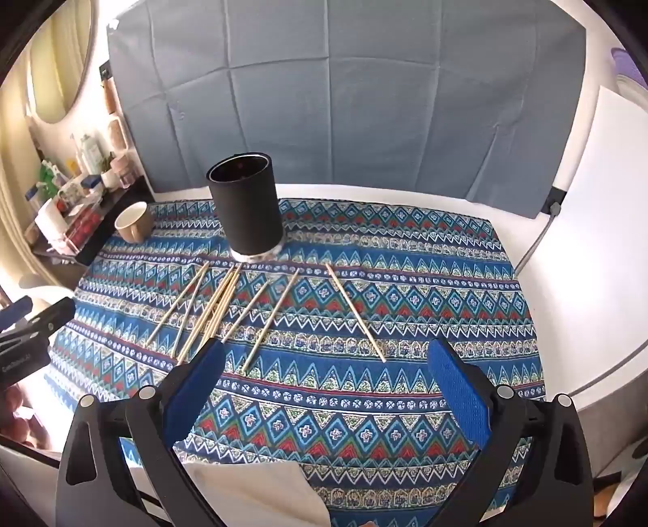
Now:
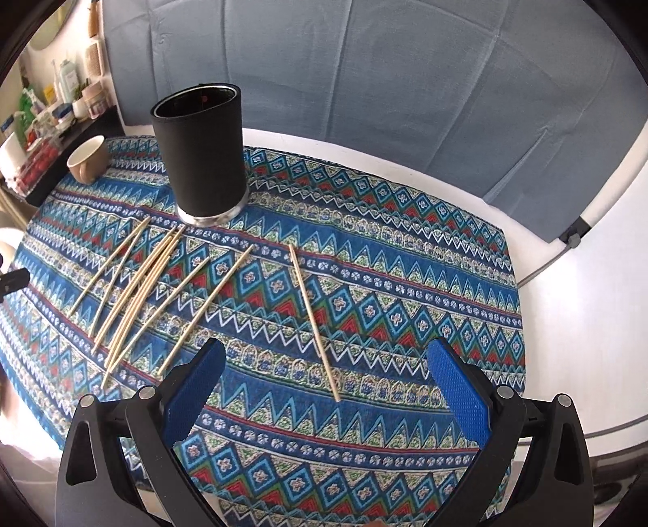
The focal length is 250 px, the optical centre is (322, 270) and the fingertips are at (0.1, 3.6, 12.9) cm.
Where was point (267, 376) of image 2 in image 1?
[329, 354]
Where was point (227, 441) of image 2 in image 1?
[305, 410]
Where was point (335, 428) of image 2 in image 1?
[387, 383]
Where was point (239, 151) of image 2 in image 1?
[276, 202]
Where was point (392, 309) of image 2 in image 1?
[409, 294]
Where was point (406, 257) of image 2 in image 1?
[412, 257]
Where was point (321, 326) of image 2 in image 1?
[361, 313]
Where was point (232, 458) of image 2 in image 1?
[311, 424]
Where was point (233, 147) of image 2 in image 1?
[271, 200]
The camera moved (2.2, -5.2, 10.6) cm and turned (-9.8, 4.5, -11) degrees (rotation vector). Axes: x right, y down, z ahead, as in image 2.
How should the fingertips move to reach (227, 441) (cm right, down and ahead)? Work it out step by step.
Match in image 1: (305, 410)
Lens distortion: too large to triangulate
Estimated depth ≈ 18.9 cm
Right of the camera ≈ -9.4 cm
Down from the camera ≈ 16.8 cm
Offset = (right, down, depth) - fingertips = (-9.4, 16.8, 18.9) - (0.1, 3.6, 12.9) = (-9.5, 13.2, 6.0) cm
Between the fingers? no
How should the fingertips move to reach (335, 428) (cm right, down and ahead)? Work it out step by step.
Match in image 1: (387, 383)
Lens distortion: too large to triangulate
Estimated depth ≈ 21.3 cm
Right of the camera ≈ 1.3 cm
Down from the camera ≈ 15.9 cm
Offset = (right, down, depth) - fingertips = (1.3, 15.9, 21.3) - (0.1, 3.6, 12.9) = (1.2, 12.3, 8.4) cm
Between the fingers? no
